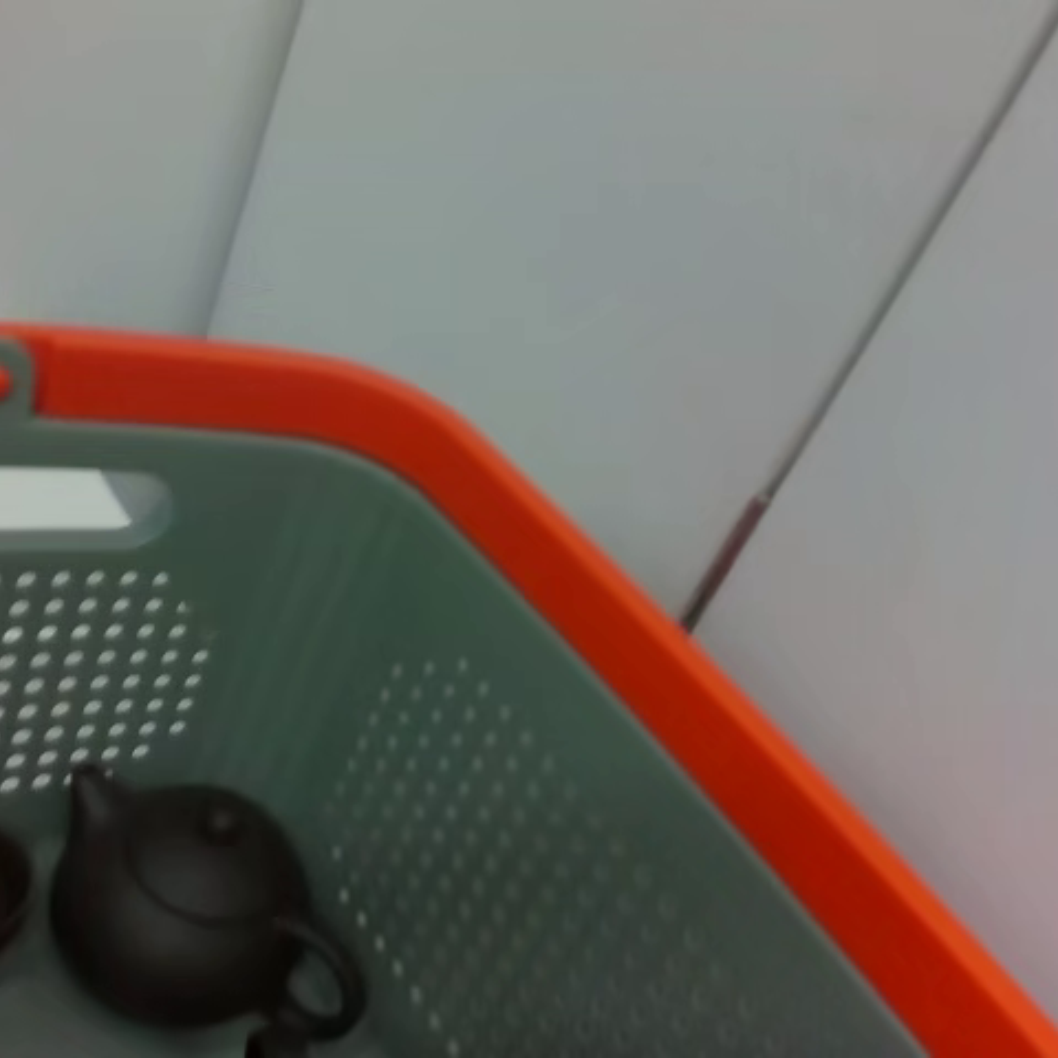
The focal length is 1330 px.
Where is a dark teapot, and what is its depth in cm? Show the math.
Pixel: (181, 904)
Edges: (54, 882), (323, 929)
Size in pixels = sqrt((323 - 54)^2 + (929 - 882)^2) = 273 px
Physical size: about 8.7 cm
Distance from the camera = focal length * physical size / size in pixels = 1330 * 8.7 / 273 = 42.4 cm
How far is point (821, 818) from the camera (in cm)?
30.7
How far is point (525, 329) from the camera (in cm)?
52.7
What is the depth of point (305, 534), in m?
0.42
